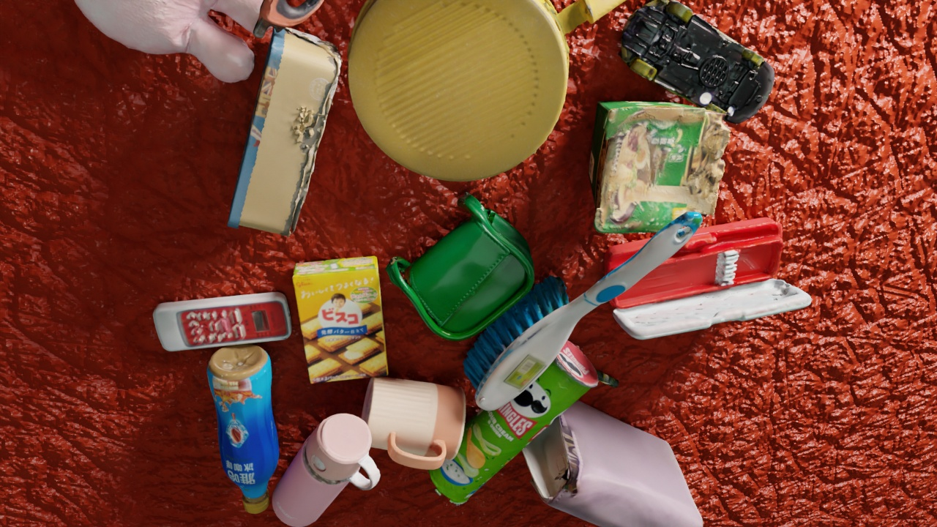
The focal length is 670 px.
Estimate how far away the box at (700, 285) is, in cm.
72.4
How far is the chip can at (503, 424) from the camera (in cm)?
78.6
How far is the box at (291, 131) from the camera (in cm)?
59.2
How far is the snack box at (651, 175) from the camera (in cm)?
63.9
